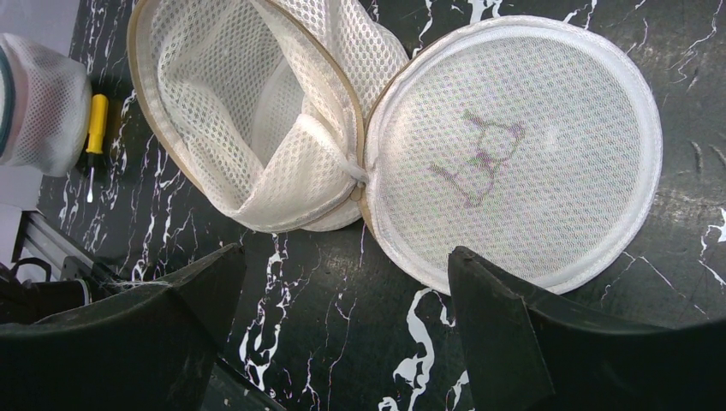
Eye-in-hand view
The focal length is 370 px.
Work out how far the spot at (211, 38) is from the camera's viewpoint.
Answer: 25.6 cm.
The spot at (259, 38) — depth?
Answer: 29.1 cm.
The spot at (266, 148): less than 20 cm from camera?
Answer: Nope.
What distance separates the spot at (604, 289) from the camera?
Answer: 18.6 cm.
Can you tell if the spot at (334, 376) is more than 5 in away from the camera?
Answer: Yep.
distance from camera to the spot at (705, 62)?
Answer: 17.3 cm.
